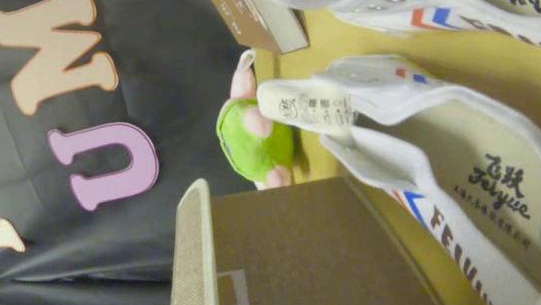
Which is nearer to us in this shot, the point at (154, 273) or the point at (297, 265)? The point at (297, 265).
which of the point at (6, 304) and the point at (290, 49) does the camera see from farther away The point at (6, 304).
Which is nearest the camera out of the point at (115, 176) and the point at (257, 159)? The point at (257, 159).
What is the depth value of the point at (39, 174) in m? 0.854 metres.
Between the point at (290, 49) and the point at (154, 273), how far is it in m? 1.092 metres.
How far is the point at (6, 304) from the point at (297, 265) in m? 1.450 metres.
